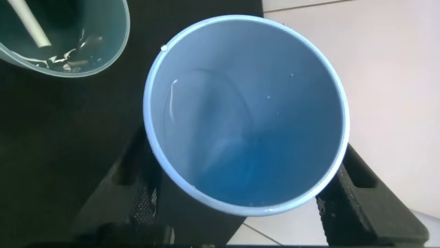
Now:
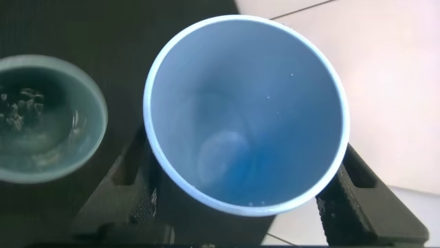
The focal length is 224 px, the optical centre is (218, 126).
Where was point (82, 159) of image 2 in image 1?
[93, 68]
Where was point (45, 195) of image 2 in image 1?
[31, 121]
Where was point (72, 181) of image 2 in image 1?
[62, 114]
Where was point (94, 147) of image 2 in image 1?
[107, 59]
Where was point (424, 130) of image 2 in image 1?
[410, 142]
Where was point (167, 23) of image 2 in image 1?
out of view
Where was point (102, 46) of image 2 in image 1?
out of view
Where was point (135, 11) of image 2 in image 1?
out of view
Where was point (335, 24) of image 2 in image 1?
[349, 23]
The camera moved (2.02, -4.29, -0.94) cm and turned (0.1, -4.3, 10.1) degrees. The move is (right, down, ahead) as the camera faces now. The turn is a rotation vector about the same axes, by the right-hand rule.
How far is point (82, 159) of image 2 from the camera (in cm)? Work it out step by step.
Same point in image 1: (93, 68)
Lens distortion: small
Corrected for the turn = (93, 68) rotated by (-0.1, 4.3, -10.1) degrees = (106, 91)
Disparity in y = 91 − 159 = -68 px
Pixels from centre = 91 − 126 = -35 px
Depth = (focal length × move down − pixels from centre × move ahead) ÷ disparity = (224 × (-4.29) − (-35) × (-0.94)) ÷ (-68) = (-960.96 − 32.9) ÷ (-68) = -993.86 ÷ (-68) = 14.6 cm
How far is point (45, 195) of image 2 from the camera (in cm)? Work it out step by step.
Same point in image 1: (31, 121)
Lens distortion: small
Corrected for the turn = (31, 121) rotated by (-0.1, 4.3, -10.1) degrees = (60, 151)
Disparity in y = 151 − 195 = -44 px
Pixels from centre = 151 − 126 = 25 px
Depth = (focal length × move down − pixels from centre × move ahead) ÷ disparity = (224 × (-4.29) − 25 × (-0.94)) ÷ (-44) = (-960.96 − (-23.5)) ÷ (-44) = -937.46 ÷ (-44) = 21.3 cm
